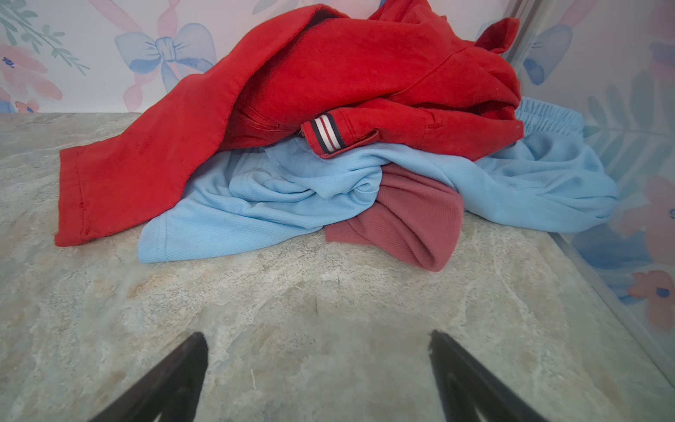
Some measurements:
end effector tip to the red garment near (409, 85) distance: 21 cm.
shift to point the jaws at the cloth near (542, 185): 22 cm to the right, 0 cm up.
sensor-to-cloth near (542, 185) distance: 24 cm.
